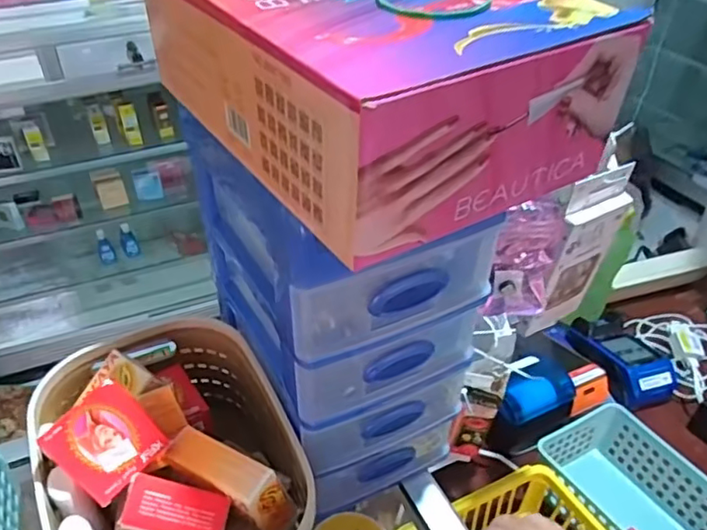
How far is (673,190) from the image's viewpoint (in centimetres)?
249.4

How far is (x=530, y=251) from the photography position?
456mm

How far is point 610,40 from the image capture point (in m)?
0.247

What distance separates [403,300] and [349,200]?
5.05 inches

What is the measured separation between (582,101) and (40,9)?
5.233 feet

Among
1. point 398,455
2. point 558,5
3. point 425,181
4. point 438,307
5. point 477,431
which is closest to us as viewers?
point 425,181

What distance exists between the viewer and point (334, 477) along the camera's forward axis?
0.411 m

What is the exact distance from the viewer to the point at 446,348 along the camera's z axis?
15.23 inches

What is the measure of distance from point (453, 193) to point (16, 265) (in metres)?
1.922

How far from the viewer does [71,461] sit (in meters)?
0.331

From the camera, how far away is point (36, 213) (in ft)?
5.290

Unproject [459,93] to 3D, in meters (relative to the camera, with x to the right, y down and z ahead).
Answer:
(0.035, -0.055, 0.215)

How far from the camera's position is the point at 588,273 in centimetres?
51.7

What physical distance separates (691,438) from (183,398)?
2.340 feet

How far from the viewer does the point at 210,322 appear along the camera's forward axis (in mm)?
450

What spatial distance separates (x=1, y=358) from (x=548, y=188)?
1.879m

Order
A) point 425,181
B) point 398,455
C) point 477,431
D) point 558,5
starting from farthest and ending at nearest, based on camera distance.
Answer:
1. point 477,431
2. point 398,455
3. point 558,5
4. point 425,181

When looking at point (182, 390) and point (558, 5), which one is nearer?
point (558, 5)

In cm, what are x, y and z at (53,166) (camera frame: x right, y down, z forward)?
(-81.7, -25.2, 162.0)

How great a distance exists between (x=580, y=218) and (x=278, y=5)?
0.290m

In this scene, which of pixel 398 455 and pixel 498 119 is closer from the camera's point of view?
pixel 498 119

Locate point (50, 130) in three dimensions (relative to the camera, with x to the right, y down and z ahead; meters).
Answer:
(-0.797, -0.336, 1.580)

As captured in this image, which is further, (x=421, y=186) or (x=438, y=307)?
(x=438, y=307)
